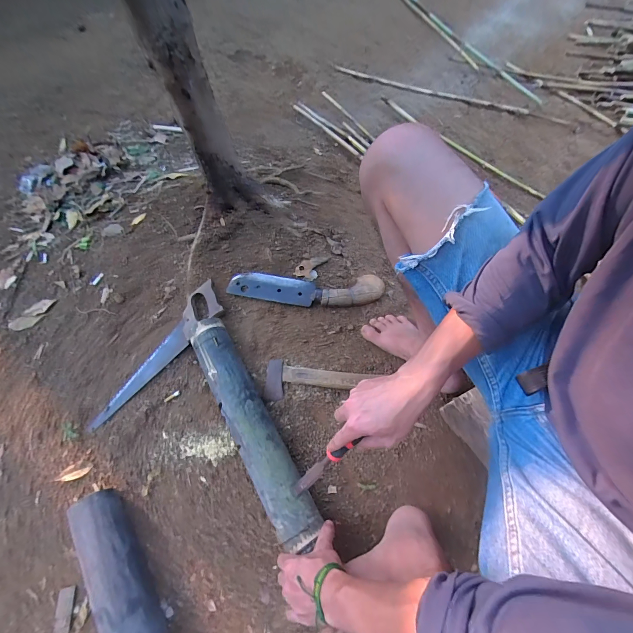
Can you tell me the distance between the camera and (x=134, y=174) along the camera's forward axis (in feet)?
3.728

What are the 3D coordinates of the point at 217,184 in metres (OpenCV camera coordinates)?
(-0.245, -0.326, 0.774)

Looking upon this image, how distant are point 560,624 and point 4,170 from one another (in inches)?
77.62

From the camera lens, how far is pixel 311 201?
36.31 inches

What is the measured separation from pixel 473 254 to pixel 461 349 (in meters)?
0.140

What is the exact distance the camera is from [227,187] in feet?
2.570

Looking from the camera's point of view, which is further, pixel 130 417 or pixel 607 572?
pixel 130 417

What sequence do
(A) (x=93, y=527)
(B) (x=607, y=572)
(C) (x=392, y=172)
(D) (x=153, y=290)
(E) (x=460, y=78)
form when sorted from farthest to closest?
(E) (x=460, y=78) → (D) (x=153, y=290) → (A) (x=93, y=527) → (C) (x=392, y=172) → (B) (x=607, y=572)

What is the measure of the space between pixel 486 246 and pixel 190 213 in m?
0.770

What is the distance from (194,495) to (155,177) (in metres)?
1.009

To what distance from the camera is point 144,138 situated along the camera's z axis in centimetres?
128.7

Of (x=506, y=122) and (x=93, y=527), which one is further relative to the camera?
(x=506, y=122)

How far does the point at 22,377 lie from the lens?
2.555 feet

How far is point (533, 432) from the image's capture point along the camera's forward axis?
0.385 meters

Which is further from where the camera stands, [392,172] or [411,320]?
[411,320]

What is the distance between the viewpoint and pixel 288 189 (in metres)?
0.912

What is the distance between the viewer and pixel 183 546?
1.927 ft

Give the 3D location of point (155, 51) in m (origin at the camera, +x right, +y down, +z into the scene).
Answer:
(-0.280, -0.462, 0.547)

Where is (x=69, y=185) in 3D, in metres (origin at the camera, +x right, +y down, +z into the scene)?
(-0.902, -0.478, 1.146)

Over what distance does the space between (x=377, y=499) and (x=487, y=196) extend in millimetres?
547

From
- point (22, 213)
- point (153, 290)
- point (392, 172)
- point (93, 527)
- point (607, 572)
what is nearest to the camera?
point (607, 572)

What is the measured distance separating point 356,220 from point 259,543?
2.600 feet

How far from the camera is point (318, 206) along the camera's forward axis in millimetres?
920
